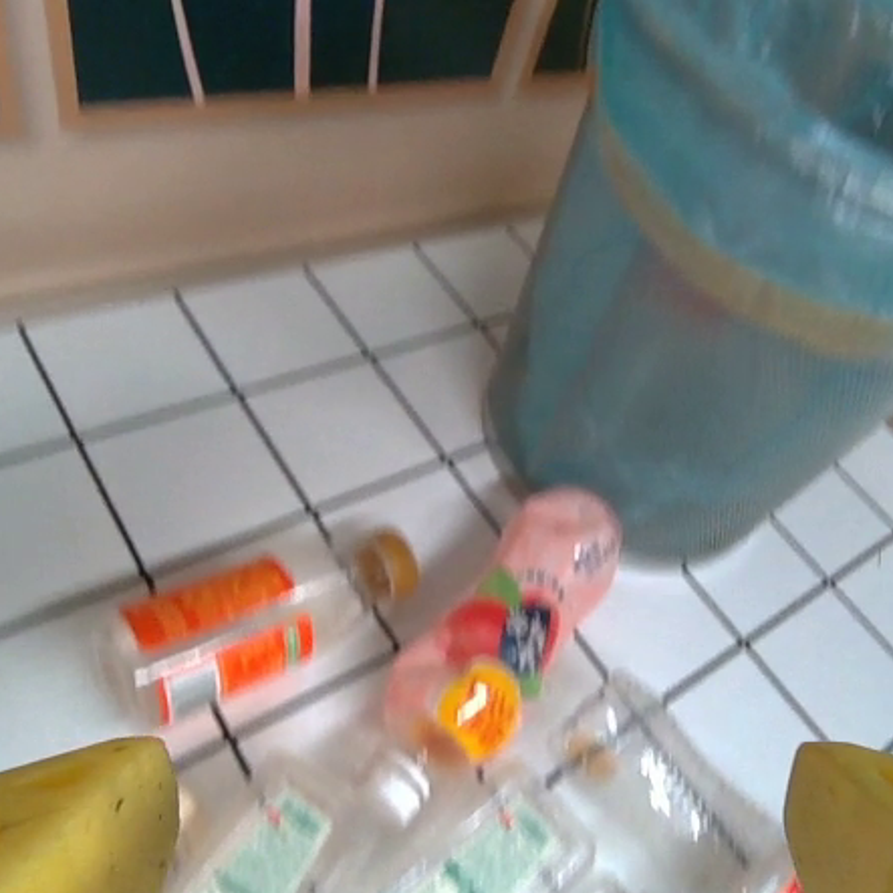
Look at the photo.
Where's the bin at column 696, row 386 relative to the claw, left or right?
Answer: right
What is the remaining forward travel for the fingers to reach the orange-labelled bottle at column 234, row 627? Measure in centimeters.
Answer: 22.3 cm
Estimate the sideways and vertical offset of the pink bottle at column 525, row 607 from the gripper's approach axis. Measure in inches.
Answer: 1.0 in right, 6.3 in down
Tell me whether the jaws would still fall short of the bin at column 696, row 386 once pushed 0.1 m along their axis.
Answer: yes
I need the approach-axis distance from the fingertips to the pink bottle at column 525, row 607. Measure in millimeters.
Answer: 266 mm
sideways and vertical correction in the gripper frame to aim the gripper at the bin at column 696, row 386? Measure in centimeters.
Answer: 10.6 cm right, 5.4 cm down
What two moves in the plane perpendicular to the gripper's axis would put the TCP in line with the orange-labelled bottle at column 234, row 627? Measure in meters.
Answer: 0.108 m left, 0.143 m down
